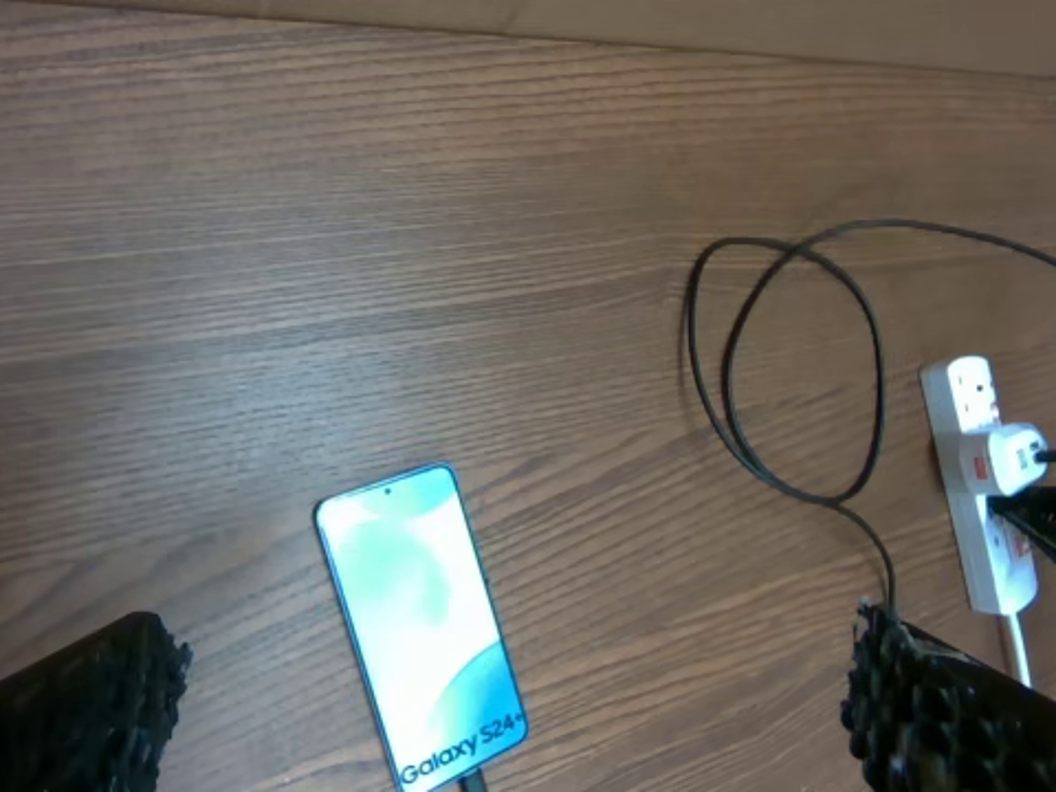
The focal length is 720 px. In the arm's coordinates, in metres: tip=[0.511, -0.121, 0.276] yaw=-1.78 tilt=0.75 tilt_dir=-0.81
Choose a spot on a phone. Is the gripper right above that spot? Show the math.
Phone: at (394, 529)
Spot straight below the gripper: (246, 537)
Offset right in the image ≈ 0.071 m
Offset up in the image ≈ 0.004 m
Image right, in the arm's axes = (cos(yaw), sin(yaw)) = (cos(-1.78), sin(-1.78)) = (-0.208, -0.978)
Image up, in the arm's axes = (-sin(yaw), cos(yaw)) = (0.978, -0.208)
Move = offset right * image right + offset up * image up = 0.071 * (-0.208, -0.978) + 0.004 * (0.978, -0.208) = (-0.011, -0.070) m
Goal = tip + move = (0.511, -0.121) + (-0.011, -0.070) = (0.500, -0.191) m
Distance to move = sqrt((-0.011)^2 + (-0.070)^2) = 0.071 m
Lined up (within 0.02 m)? 0.071 >= 0.02, so no
